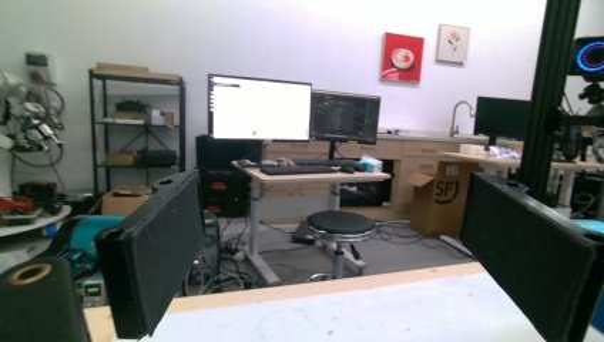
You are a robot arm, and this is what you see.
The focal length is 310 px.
Q1. Distance of the spot at pixel [6, 118] from the lens (m)?
A1. 2.24 meters

Q2. Distance of the spot at pixel [64, 126] from the lens (m)?
A2. 2.73 meters

Q3. Distance of the spot at pixel [586, 70] from the lens (m)?
A3. 1.05 meters

Q4. Distance of the spot at pixel [415, 19] from the lens (m)?
A4. 3.39 meters

Q5. Distance of the spot at pixel [500, 160] from the lens (m)?
A5. 2.06 meters

Q6. Distance of the spot at pixel [495, 141] from the lens (m)?
A6. 2.85 meters

Q7. how far away is the spot at pixel [391, 73] from the camera in this shot
Report lengths in m.
A7. 3.41 meters

Q8. Give an estimate of the distance between the spot at pixel [64, 126] and the spot at pixel [415, 19]. Report lengths in m.
A8. 3.65 meters

